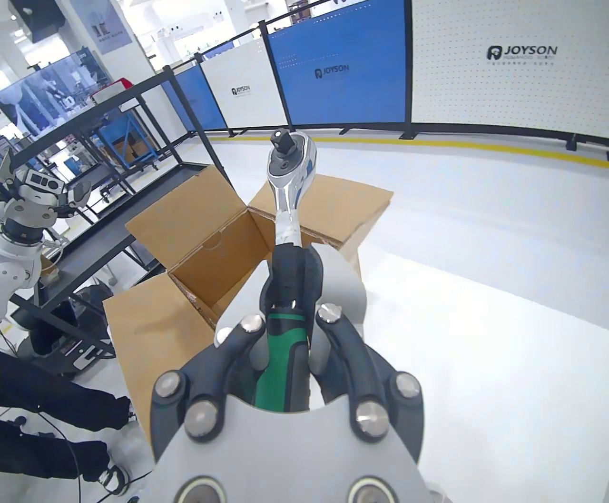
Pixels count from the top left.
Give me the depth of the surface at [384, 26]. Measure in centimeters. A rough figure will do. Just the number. 173
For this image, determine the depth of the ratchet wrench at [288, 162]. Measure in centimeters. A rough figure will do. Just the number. 15
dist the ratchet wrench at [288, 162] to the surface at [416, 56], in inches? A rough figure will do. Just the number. 94
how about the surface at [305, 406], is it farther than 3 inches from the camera yes
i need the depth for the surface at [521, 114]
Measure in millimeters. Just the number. 1555
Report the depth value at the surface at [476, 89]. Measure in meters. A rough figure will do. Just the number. 1.64
